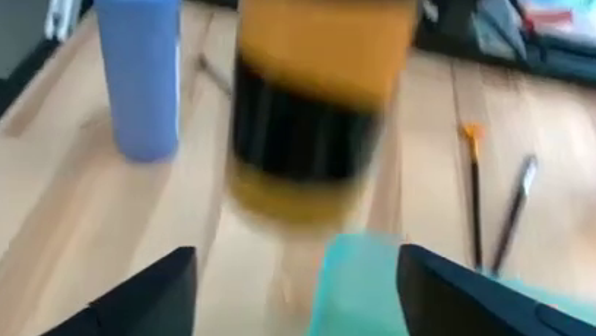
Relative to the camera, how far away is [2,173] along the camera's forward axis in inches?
12.65

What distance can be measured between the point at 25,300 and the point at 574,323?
285 mm

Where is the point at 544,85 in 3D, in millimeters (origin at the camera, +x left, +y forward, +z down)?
(-258, 522, -86)

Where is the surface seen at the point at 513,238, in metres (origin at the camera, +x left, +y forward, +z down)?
(-0.163, 0.370, 0.054)

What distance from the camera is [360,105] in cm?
11.1

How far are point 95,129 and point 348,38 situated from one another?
1.034 feet

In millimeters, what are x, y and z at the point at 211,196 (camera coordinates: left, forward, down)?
(64, 343, 21)

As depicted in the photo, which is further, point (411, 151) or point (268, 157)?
point (411, 151)

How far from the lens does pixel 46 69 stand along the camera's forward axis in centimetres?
40.0

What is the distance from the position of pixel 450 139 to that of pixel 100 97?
30.7cm

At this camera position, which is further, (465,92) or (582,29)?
(582,29)

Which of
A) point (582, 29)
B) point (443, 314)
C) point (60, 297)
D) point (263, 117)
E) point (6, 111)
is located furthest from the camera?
point (582, 29)

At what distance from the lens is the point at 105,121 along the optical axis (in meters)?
0.373

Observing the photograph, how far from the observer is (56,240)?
0.968 feet

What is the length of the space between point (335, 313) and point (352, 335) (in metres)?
0.017

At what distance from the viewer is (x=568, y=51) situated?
543 mm

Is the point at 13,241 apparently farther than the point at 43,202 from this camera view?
No

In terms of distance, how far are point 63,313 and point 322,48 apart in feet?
0.796

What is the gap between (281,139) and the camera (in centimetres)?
11.5

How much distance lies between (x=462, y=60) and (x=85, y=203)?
406 millimetres

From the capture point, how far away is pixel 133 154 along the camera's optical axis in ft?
1.130

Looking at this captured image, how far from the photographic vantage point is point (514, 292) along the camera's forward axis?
0.083 m

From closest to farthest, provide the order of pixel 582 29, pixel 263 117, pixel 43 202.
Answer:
pixel 263 117
pixel 43 202
pixel 582 29
